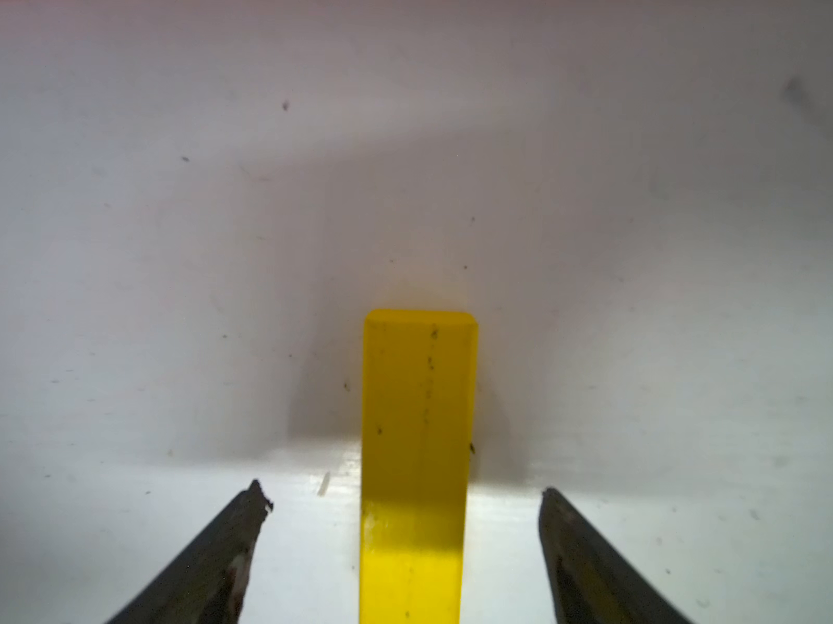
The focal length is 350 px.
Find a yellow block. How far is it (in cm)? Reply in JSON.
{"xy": [417, 344], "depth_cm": 8.8}
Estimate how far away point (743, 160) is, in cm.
8.9
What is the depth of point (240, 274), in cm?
10.0
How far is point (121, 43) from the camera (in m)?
0.092
